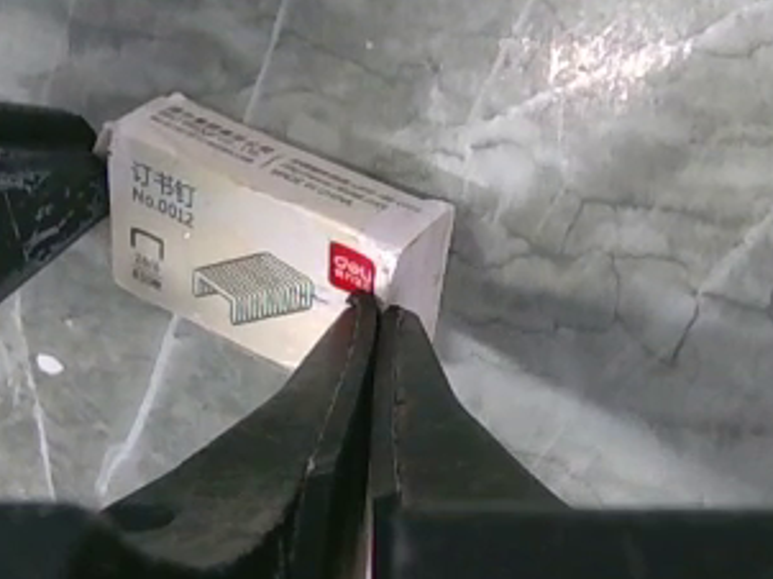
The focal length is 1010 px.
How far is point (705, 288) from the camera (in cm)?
13.5
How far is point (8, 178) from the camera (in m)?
0.15
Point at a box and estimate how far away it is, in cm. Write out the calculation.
Position in the image: (252, 236)
Opposite edges: (111, 181), (436, 312)
Apparent size = sqrt((436 - 111)^2 + (312 - 181)^2) = 350 px
Actual size ≈ 5.7 cm
Depth = focal length * actual size / apparent size = 1010 * 5.7 / 350 = 16.4 cm
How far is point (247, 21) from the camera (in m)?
0.16
